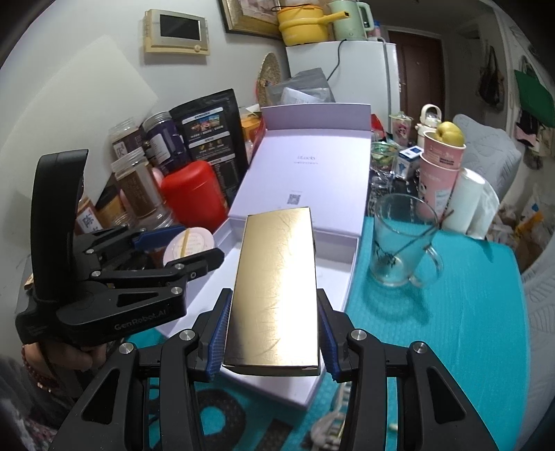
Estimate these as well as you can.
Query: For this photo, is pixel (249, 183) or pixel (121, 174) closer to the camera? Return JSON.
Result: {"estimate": "pixel (121, 174)"}
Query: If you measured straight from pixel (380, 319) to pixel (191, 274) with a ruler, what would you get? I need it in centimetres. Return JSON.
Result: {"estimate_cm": 22.9}
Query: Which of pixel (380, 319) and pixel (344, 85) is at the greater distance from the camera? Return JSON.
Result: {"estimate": "pixel (344, 85)"}
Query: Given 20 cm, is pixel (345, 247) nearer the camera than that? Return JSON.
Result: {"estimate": false}
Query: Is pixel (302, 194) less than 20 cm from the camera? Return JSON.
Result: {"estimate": false}
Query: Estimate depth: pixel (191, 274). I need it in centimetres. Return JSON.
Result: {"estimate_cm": 14.7}
